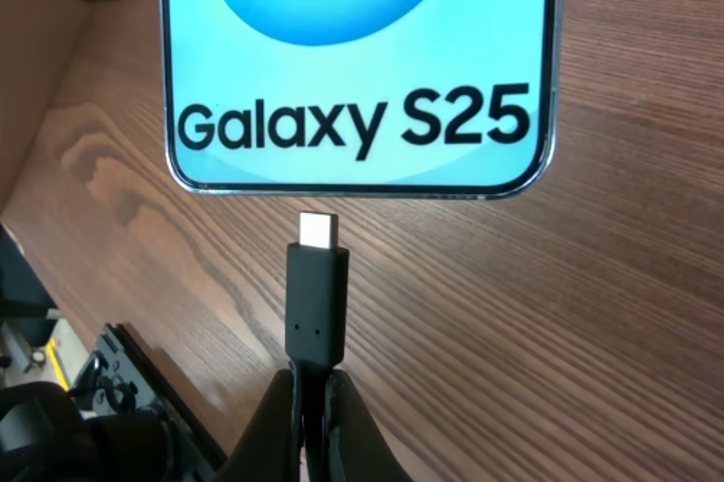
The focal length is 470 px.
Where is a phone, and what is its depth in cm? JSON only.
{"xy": [362, 76], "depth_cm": 7.5}
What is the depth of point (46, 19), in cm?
66.1
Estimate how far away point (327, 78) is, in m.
0.078
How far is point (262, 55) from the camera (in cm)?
8.2
